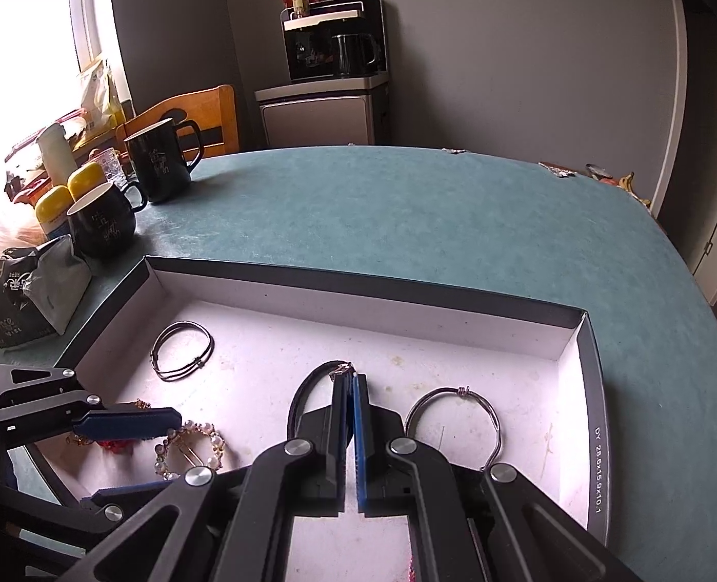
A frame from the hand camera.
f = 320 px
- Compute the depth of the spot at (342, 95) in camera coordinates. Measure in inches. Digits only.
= 33.8
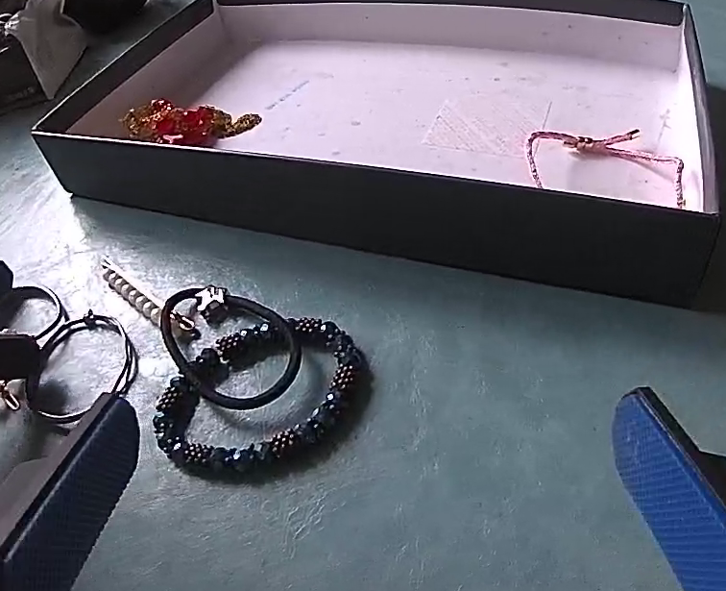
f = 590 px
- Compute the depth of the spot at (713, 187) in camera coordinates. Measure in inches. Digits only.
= 6.1
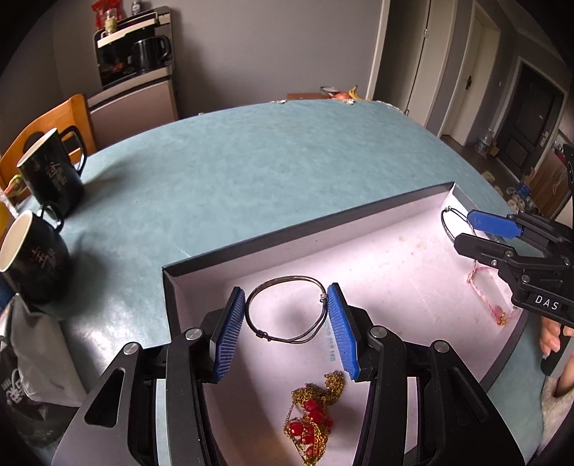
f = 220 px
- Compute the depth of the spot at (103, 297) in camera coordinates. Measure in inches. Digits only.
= 5.6
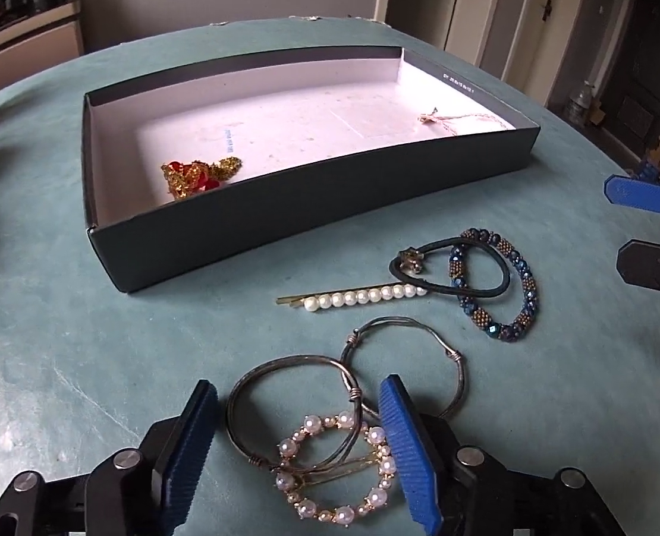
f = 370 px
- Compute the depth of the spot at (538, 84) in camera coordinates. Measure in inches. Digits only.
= 105.9
